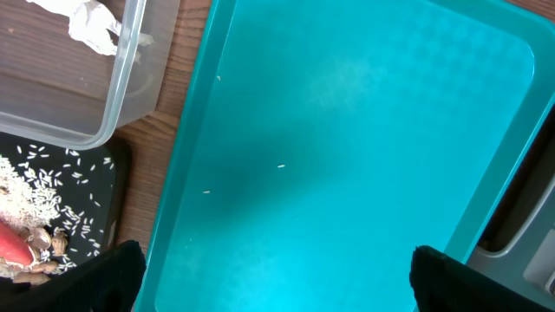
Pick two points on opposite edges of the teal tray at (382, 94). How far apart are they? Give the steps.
Physical size ≈ 31.8 cm
Edge pixels: (173, 155), (523, 155)
Size in the image = 523 - 173 = 350 px
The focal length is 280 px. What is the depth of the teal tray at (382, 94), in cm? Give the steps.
Distance = focal length * physical size / size in the image = 280 * 31.8 / 350 = 25.4 cm
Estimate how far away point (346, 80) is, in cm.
24.8
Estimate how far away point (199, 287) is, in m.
0.292
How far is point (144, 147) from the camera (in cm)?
25.9
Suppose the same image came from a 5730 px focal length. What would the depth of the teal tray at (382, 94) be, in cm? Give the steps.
Distance = focal length * physical size / size in the image = 5730 * 31.8 / 350 = 520.6 cm
